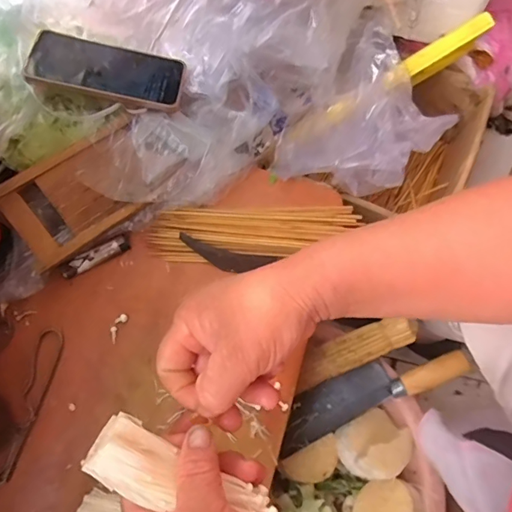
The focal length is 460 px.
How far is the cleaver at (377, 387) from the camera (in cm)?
59.0
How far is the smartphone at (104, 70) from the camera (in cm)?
51.8
